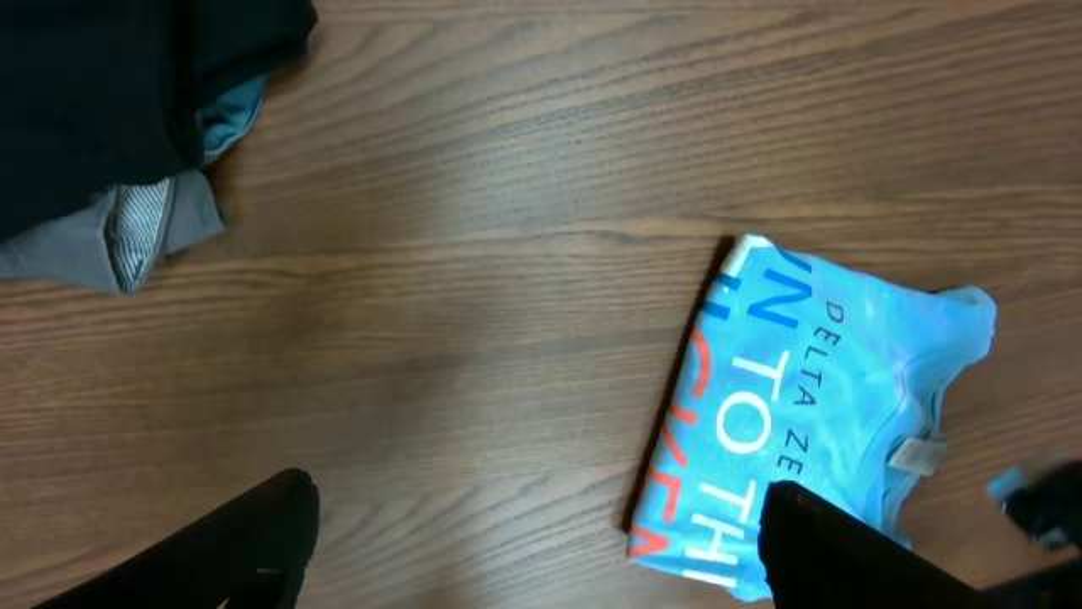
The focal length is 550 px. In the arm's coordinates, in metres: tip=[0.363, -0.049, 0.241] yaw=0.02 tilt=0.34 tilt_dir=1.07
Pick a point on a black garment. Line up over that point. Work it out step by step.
Black garment: pixel (114, 65)
Spot straight below the gripper: (470, 296)
Gap right in the picture ~ -0.122 m
Gap up in the picture ~ 0.096 m
Picture right, in the arm's axes = (cos(yaw), sin(yaw)) = (cos(0.02), sin(0.02)) = (1.000, 0.020)
Picture up, in the arm's axes = (-sin(yaw), cos(yaw)) = (-0.020, 1.000)
Move = gap right * picture right + gap up * picture up = -0.122 * (1.000, 0.020) + 0.096 * (-0.020, 1.000) = (-0.124, 0.094) m
Target = tip + move = (0.363, -0.049) + (-0.124, 0.094) = (0.239, 0.045) m
Distance to move = sqrt((-0.124)**2 + 0.094**2) = 0.156 m
Lined up before moving (within 0.02 m)? 0.156 >= 0.02, so no
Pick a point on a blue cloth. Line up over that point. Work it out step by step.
Blue cloth: pixel (829, 356)
Spot straight below the gripper: (470, 296)
Gap right in the picture ~ 0.225 m
Gap up in the picture ~ -0.037 m
Picture right, in the arm's axes = (cos(yaw), sin(yaw)) = (cos(0.02), sin(0.02)) = (1.000, 0.020)
Picture up, in the arm's axes = (-sin(yaw), cos(yaw)) = (-0.020, 1.000)
Move = gap right * picture right + gap up * picture up = 0.225 * (1.000, 0.020) + (-0.037) * (-0.020, 1.000) = (0.226, -0.033) m
Target = tip + move = (0.363, -0.049) + (0.226, -0.033) = (0.589, -0.082) m
Distance to move = sqrt(0.226**2 + (-0.033)**2) = 0.228 m
Lined up before moving (within 0.02 m)? 0.228 >= 0.02, so no
